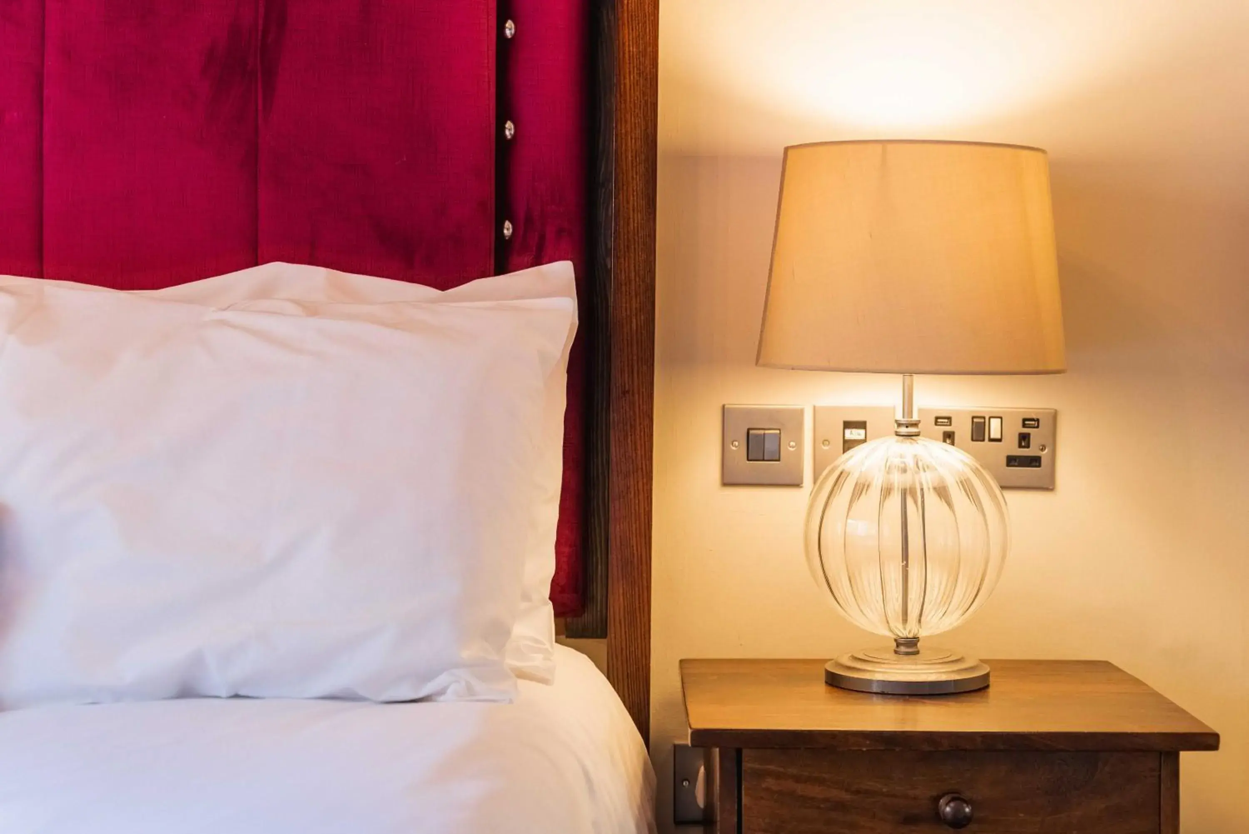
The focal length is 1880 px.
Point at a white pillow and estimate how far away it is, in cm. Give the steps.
Position in the image: (375, 310)
Endpoints: (277, 261), (551, 678)
Size in the image = √((551 − 277)² + (678 − 261)²) = 499 px
Physical size ≈ 46.8 cm
Depth = focal length × physical size ÷ size in the image = 1880 × 46.8 ÷ 499 = 176.3 cm
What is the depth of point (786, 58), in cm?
191.0
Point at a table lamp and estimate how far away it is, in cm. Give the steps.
Position in the image: (912, 314)
Endpoints: (904, 693), (916, 141)
Size in the image = √((916 − 904)² + (693 − 141)²) = 552 px
Physical size ≈ 49.4 cm
Depth = focal length × physical size ÷ size in the image = 1880 × 49.4 ÷ 552 = 168.2 cm
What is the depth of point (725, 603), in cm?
193.2
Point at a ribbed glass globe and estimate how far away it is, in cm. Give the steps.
Position in the image: (907, 537)
Endpoints: (807, 514), (1004, 557)
Size in the image = √((1004 − 807)² + (557 − 514)²) = 202 px
Physical size ≈ 18.5 cm
Depth = focal length × physical size ÷ size in the image = 1880 × 18.5 ÷ 202 = 172.2 cm
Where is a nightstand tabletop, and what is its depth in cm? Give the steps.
Position in the image: (936, 720)
Endpoints: (685, 702), (1217, 735)
Size in the image = √((1217 − 685)² + (735 − 702)²) = 533 px
Physical size ≈ 46.7 cm
Depth = focal length × physical size ÷ size in the image = 1880 × 46.7 ÷ 533 = 164.7 cm
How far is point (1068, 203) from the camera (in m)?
1.914
